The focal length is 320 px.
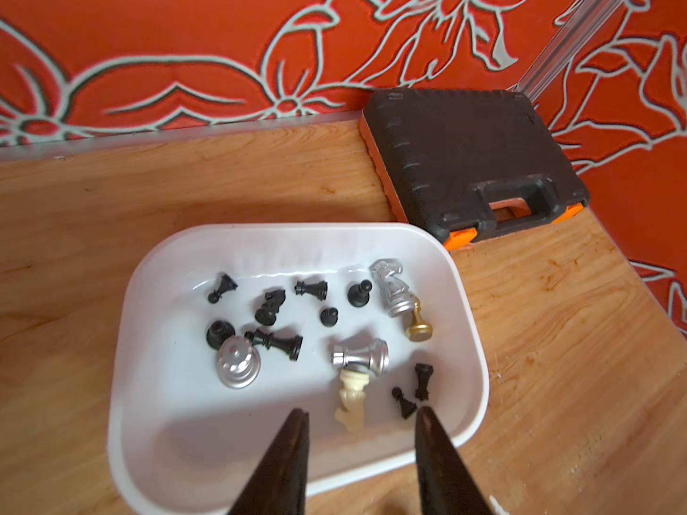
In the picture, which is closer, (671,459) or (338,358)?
(338,358)

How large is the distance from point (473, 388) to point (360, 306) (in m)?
0.114

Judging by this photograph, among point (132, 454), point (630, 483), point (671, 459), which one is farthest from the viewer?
point (671, 459)

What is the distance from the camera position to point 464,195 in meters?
0.328

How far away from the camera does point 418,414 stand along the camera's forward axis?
0.094 meters

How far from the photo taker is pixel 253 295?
28.2cm

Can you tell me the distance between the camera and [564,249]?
0.424m

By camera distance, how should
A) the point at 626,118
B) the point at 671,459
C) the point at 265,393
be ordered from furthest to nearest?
the point at 626,118 → the point at 671,459 → the point at 265,393

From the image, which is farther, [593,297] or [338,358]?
[593,297]

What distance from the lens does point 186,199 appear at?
0.305 meters

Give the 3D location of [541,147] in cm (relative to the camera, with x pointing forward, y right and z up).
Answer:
(40.5, 26.4, 13.7)

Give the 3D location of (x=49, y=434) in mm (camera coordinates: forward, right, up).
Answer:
(219, -187, -105)

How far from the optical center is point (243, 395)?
0.825 feet

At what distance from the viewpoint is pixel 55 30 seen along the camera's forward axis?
24.3cm

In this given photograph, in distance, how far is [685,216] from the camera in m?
0.439

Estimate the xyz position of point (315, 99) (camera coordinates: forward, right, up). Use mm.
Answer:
(399, -35, 189)

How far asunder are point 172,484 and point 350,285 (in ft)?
0.604

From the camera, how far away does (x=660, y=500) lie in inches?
12.34

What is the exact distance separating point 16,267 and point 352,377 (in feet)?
0.860

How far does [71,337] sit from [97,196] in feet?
0.371

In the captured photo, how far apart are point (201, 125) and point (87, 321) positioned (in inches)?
8.58

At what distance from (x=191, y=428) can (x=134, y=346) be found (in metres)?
0.075

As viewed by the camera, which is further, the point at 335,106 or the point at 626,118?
the point at 626,118
